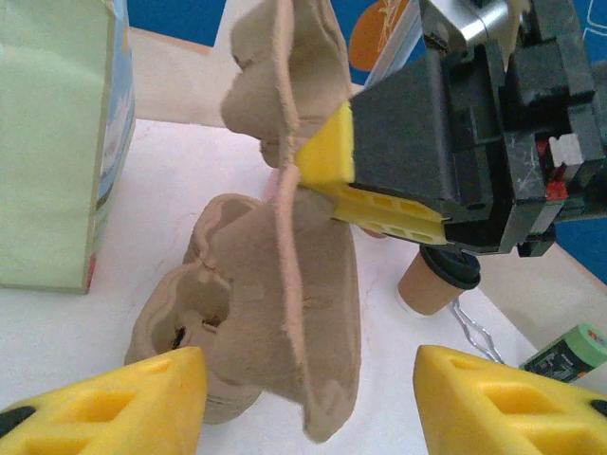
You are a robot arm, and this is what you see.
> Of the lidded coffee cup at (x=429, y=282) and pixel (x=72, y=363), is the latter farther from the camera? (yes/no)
No.
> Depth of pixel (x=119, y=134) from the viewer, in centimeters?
26.6 cm.
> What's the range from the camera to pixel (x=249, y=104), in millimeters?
184 mm.
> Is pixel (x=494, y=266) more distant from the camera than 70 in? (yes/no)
No.
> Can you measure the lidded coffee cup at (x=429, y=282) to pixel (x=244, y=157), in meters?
0.370 m.
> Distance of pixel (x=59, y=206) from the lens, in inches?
10.5 in.
